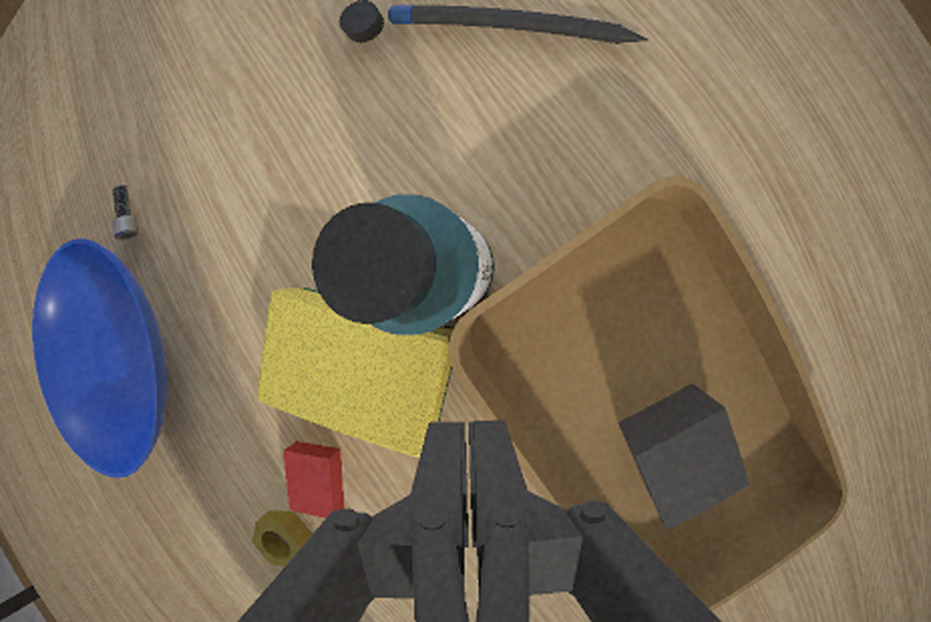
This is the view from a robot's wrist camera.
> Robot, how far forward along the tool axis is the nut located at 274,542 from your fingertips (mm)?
around 92 mm
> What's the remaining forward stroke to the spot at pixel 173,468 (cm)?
around 11.9 cm
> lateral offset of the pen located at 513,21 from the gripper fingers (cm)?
2.5 cm right
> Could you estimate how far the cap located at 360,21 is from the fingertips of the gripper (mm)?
around 215 mm
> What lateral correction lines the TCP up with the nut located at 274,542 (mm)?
117 mm left
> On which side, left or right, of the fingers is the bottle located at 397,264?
left
